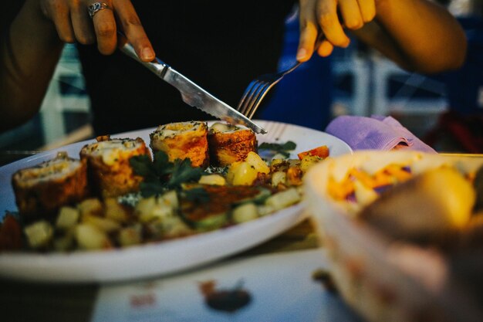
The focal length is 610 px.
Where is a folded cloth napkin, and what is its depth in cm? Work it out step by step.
Location: (375, 133)
Opposite edges: (328, 125), (435, 151)
Size in the image = √((435 − 328)² + (151 − 125)²) = 110 px
Actual size ≈ 10.3 cm
Distance = focal length × actual size / size in the image = 610 × 10.3 / 110 = 57.1 cm
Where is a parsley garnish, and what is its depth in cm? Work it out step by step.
Location: (163, 173)
Opposite edges: (134, 172), (202, 174)
Size in the image = √((202 − 134)² + (174 − 172)²) = 68 px
Actual size ≈ 5.4 cm
Distance = focal length × actual size / size in the image = 610 × 5.4 / 68 = 48.4 cm
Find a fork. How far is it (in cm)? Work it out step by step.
Location: (265, 86)
Opposite edges: (238, 110), (323, 35)
Size in the image = √((323 − 238)² + (110 − 35)²) = 113 px
Actual size ≈ 11.1 cm
Distance = focal length × actual size / size in the image = 610 × 11.1 / 113 = 59.9 cm
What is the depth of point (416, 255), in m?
0.300
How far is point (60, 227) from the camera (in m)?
0.417
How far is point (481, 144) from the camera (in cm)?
75.0
